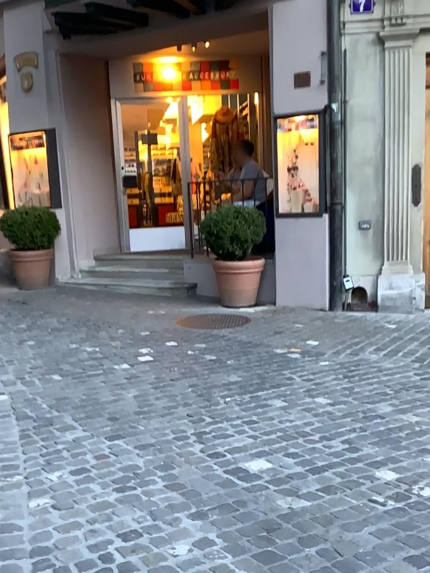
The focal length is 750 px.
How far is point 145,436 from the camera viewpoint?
378 cm

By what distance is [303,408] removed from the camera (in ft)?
14.0

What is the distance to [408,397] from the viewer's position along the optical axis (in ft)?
14.7

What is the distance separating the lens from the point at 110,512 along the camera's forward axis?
284 centimetres

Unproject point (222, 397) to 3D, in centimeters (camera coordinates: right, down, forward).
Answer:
(5, 68, 449)

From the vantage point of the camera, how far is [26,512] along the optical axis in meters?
2.84

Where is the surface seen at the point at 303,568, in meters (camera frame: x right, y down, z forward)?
(0.28, 0.91, 2.36)

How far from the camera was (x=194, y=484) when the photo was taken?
3117mm

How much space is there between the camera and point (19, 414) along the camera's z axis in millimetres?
4136

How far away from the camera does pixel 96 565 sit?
2410 mm

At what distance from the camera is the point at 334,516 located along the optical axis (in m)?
2.78
